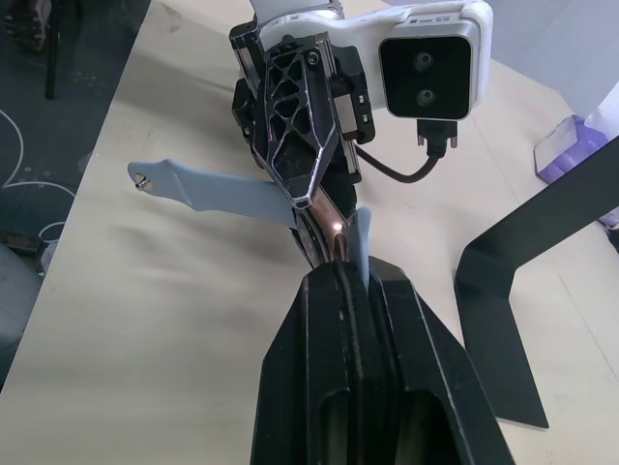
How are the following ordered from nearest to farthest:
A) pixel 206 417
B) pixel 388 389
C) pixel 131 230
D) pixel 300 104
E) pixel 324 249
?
pixel 388 389
pixel 324 249
pixel 300 104
pixel 206 417
pixel 131 230

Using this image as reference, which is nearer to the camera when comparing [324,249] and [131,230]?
[324,249]

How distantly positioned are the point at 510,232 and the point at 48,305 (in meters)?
0.272

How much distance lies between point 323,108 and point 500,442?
10.8cm

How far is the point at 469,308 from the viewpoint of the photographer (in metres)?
0.270

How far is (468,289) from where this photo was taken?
281 mm

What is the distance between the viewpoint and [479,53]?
0.159 meters

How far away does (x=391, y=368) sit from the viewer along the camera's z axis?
61 millimetres

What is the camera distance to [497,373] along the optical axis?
9.66 inches

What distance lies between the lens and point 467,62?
0.523 feet

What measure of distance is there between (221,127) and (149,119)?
47 mm

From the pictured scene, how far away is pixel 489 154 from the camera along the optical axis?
45.3 cm

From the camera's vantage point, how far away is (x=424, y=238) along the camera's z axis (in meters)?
0.297

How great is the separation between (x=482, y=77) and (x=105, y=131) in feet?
0.656

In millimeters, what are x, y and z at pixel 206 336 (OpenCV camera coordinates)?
(-48, 48, 174)

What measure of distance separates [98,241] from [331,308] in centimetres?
14.9

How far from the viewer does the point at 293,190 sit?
107 mm

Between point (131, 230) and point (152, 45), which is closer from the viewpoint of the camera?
point (131, 230)

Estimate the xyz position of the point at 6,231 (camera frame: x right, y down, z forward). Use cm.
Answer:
(-72.9, 0.0, 89.4)

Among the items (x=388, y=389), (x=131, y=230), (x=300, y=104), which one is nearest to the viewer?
(x=388, y=389)

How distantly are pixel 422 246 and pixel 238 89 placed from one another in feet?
0.589

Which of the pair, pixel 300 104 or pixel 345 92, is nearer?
pixel 300 104

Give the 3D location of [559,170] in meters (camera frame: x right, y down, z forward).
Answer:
(0.305, -0.075, 0.467)
